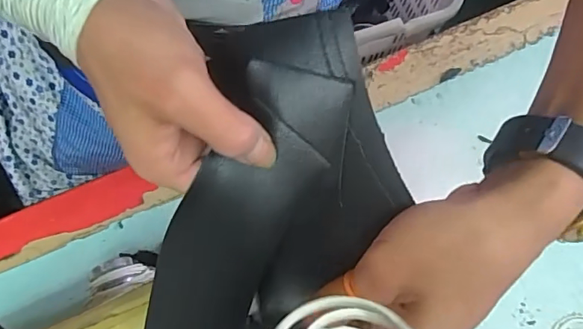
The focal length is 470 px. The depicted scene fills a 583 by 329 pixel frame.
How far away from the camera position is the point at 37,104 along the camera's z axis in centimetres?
37.7

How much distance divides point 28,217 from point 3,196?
96.0 cm

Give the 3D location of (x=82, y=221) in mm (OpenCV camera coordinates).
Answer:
(-193, 52, 424)

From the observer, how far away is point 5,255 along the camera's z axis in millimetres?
402

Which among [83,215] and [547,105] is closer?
[547,105]

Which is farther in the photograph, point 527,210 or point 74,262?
point 74,262

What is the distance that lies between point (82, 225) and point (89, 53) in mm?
263

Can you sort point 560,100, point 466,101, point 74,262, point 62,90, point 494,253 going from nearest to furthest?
point 494,253 → point 560,100 → point 62,90 → point 74,262 → point 466,101

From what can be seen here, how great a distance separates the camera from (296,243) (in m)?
0.251

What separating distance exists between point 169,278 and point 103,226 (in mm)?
209

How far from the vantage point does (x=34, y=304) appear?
393 mm

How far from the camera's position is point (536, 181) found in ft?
0.675

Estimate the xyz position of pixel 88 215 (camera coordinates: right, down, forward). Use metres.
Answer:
(-0.189, 0.047, 0.427)

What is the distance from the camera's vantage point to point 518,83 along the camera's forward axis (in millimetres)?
517

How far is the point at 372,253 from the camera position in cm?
22.6

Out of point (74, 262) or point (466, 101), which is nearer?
point (74, 262)

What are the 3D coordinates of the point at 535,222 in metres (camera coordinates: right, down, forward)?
(0.103, 0.025, 0.205)

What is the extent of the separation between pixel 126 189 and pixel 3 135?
118 millimetres

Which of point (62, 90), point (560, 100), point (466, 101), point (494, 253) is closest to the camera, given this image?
point (494, 253)

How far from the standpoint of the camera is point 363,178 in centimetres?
23.6

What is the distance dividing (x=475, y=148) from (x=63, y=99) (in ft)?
1.268

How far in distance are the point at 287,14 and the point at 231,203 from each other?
0.143 m

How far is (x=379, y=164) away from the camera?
9.22 inches
